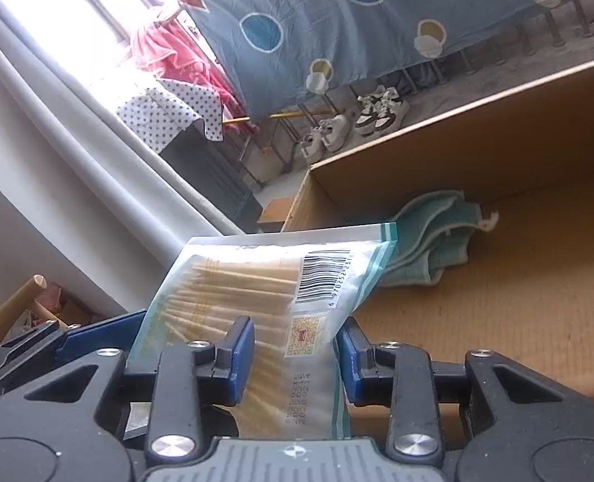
Find the depth of point [78, 160]. In cm, please.
100 cm
From where this photo was taken, how far away is point [66, 44] (cm)?
174 cm
depth of point [140, 19]
In cm, please.
195 cm
camera to point [178, 205] distance pls
In cm, please.
122 cm
From this vantage point, how far off is point [119, 61] (cm)?
193 cm
